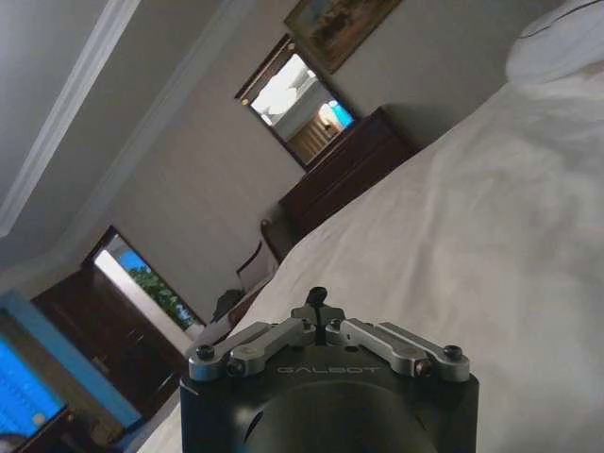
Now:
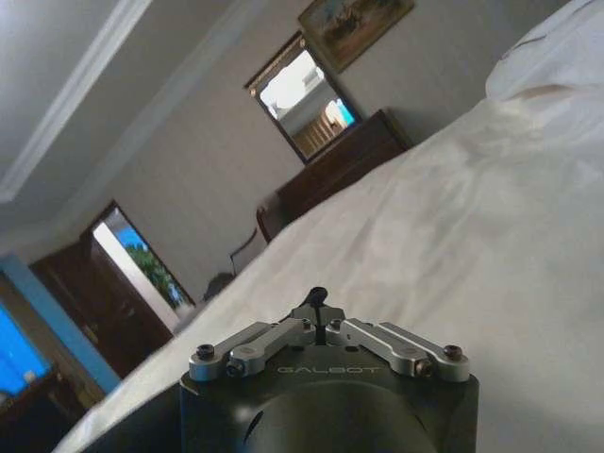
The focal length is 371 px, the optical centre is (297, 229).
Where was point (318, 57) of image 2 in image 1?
[309, 59]
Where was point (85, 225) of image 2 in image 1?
[85, 253]
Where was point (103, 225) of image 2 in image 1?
[104, 251]
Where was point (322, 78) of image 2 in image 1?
[314, 80]
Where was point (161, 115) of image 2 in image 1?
[153, 134]
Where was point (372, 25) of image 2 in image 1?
[362, 21]
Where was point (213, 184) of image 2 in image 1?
[213, 200]
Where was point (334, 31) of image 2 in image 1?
[323, 31]
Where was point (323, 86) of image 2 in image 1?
[316, 88]
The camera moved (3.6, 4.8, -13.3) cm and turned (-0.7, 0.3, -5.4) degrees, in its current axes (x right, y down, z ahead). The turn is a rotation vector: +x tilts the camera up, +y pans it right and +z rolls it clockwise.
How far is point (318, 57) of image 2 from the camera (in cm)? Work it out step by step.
In image 1: (309, 59)
Lens distortion: small
With the camera's turn undone = (309, 59) rotated by (0.7, -0.3, 5.4) degrees = (323, 55)
Parallax in x = 323 − 318 = 5 px, too small to triangulate
Depth ≈ 328.6 cm
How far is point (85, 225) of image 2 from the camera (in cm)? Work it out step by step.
In image 1: (85, 253)
Lens distortion: small
With the camera's turn undone = (85, 253) rotated by (0.7, -0.3, 5.4) degrees = (81, 228)
Parallax in x = 81 − 85 = -4 px, too small to triangulate
Depth ≈ 493.0 cm
